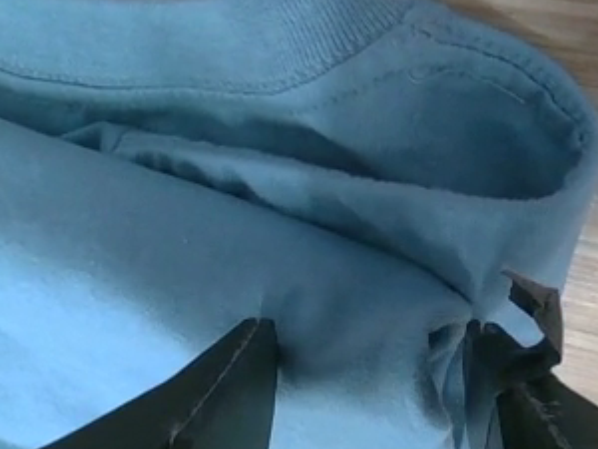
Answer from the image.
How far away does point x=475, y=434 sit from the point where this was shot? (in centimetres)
13.2cm.

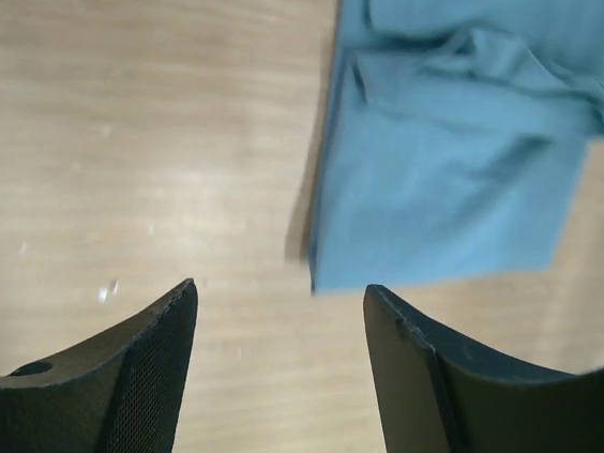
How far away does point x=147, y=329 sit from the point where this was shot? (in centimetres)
9.8cm.

